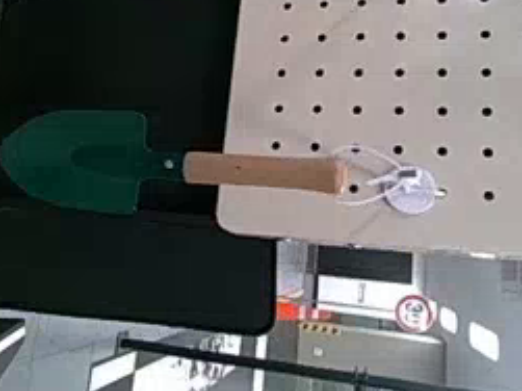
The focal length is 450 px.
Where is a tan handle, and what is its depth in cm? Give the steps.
Position in the image: (319, 175)
Endpoints: (186, 165), (345, 177)
Size in pixels = √((345 - 186)² + (177 - 165)²) = 159 px
Real size ≈ 8.7 cm
Depth = focal length × real size / size in pixels = 450 × 8.7 / 159 = 24.6 cm
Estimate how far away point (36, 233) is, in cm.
40.2
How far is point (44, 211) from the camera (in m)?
0.390
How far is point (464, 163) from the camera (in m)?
0.301
